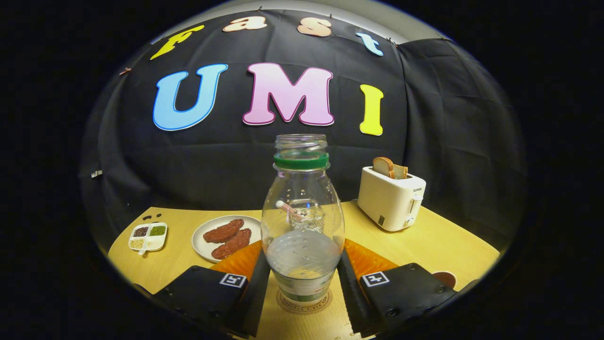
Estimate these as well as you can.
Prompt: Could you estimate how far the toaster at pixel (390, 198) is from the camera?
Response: About 13.8 inches from the camera.

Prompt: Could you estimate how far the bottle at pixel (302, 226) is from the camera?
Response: About 3.6 inches from the camera.

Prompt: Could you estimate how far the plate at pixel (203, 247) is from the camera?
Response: About 10.4 inches from the camera.

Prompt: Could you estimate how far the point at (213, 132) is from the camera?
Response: About 17.5 inches from the camera.

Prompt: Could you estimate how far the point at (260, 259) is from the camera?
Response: About 4.1 inches from the camera.

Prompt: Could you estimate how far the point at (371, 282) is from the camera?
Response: About 2.5 inches from the camera.

